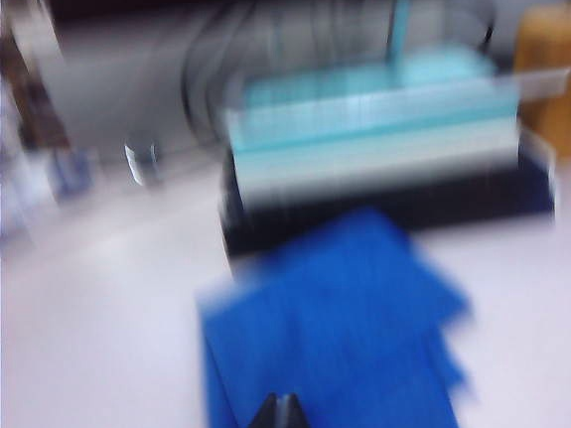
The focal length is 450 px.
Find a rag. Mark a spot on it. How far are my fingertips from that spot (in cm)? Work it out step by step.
Where the fingertips would meet: at (281, 399), depth: about 9.6 cm
Rag: at (334, 334), depth: about 31.5 cm
Ahead = object depth - fingertip depth = 31.5 - 9.6 = 21.9 cm
Right of the fingertips: about 1.6 cm
Down from the fingertips: about 4.0 cm
Straight-line distance = sqrt(ahead^2 + right^2 + down^2) = sqrt(21.9^2 + 1.6^2 + 4.0^2) = 22.3 cm
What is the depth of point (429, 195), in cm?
39.6
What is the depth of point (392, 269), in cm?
35.3
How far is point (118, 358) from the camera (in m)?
0.34
